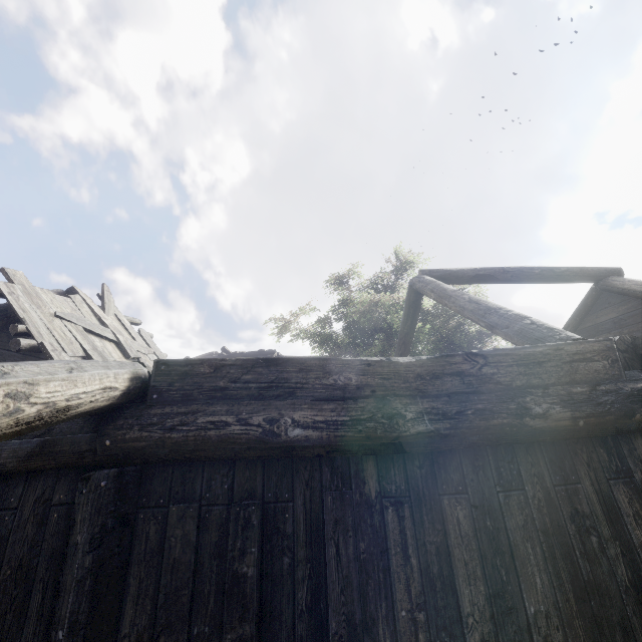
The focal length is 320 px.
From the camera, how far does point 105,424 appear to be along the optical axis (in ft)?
8.31

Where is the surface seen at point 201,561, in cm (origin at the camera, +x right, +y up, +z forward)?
(-88, -177, 237)

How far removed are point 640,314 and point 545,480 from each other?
290 inches

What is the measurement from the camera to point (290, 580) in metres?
2.36

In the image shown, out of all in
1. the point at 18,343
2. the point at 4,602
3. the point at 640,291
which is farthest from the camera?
the point at 640,291

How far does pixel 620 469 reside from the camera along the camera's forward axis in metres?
2.69

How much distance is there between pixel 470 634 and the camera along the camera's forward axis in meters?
2.27

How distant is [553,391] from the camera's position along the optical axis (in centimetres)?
286

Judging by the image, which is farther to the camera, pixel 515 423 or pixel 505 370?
pixel 505 370

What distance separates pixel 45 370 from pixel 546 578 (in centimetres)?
371

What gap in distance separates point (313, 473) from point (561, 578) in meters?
1.99

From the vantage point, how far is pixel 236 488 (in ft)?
8.41

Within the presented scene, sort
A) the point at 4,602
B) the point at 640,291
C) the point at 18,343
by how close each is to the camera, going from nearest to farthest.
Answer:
the point at 4,602
the point at 18,343
the point at 640,291

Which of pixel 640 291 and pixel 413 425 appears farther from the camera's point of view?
pixel 640 291

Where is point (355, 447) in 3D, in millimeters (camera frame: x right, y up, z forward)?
(287, -1052, 2662)

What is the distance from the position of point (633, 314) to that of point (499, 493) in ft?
25.6

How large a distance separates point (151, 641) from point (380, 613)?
1.59 m

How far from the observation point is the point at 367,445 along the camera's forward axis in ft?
8.73

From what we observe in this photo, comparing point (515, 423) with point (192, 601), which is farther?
point (515, 423)

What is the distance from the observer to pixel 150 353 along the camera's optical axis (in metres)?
8.59

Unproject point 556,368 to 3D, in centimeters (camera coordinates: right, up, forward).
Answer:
(217, -44, 297)

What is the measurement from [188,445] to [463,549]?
7.49 ft

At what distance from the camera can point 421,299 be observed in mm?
8797
